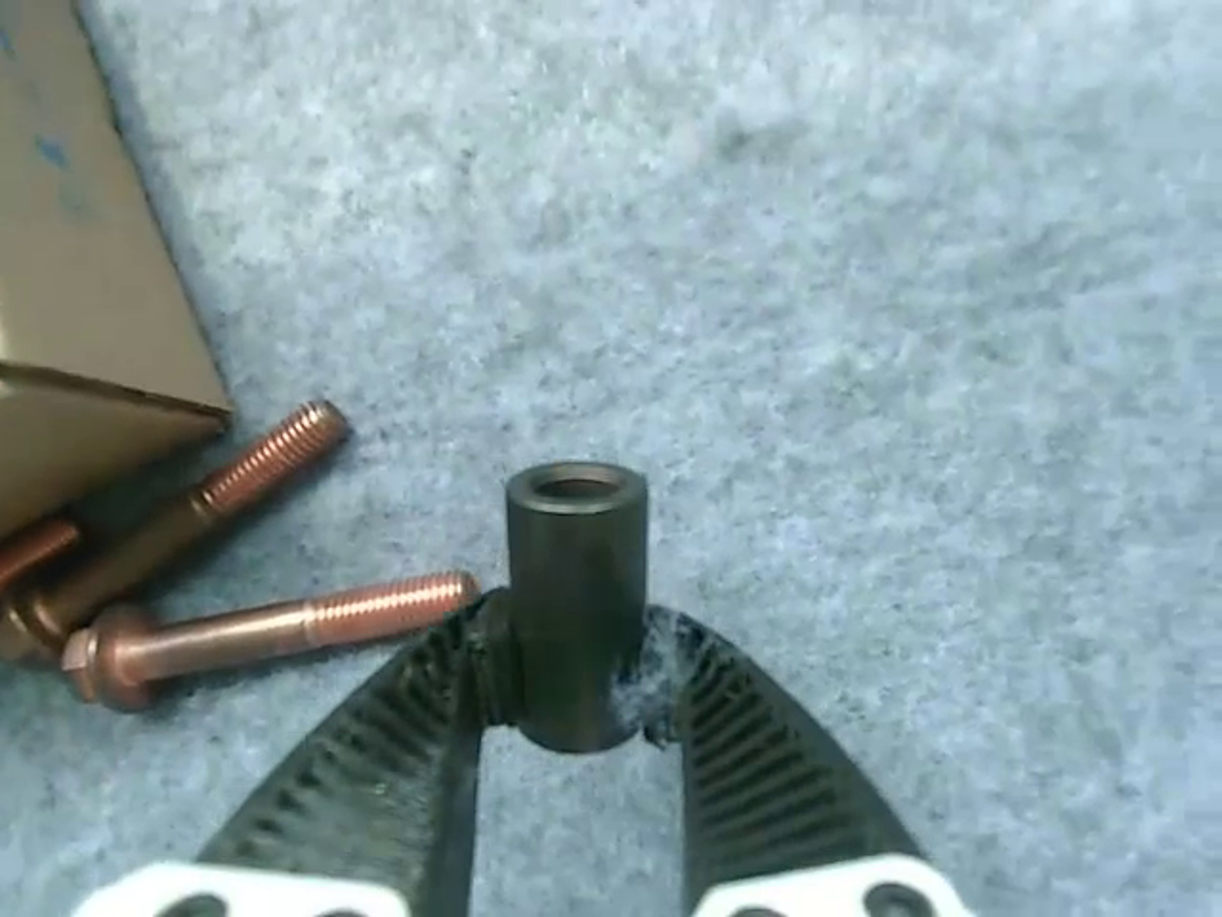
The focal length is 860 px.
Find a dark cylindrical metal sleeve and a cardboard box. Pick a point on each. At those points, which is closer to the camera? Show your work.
Dark cylindrical metal sleeve: at (579, 514), depth ≈ 10.2 cm
Cardboard box: at (107, 373), depth ≈ 13.5 cm
Comparison: 10.2 < 13.5
Closer to the camera: dark cylindrical metal sleeve
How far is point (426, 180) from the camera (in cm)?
16.6
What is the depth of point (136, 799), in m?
0.168
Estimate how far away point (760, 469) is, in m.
0.152
